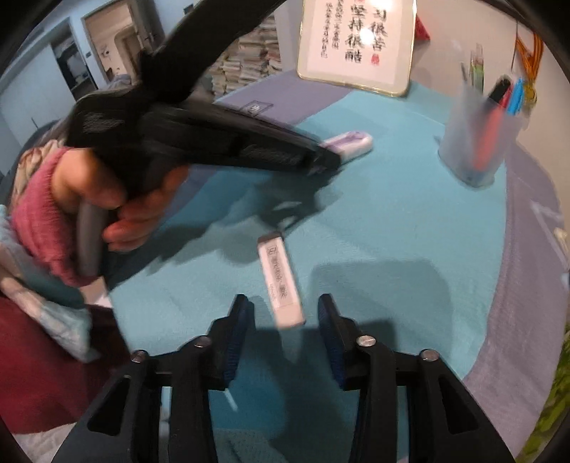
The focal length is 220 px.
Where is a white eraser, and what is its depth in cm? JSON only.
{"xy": [281, 281], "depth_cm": 13.1}
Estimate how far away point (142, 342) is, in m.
0.12
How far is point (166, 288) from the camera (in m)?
0.14
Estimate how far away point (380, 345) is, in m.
0.07
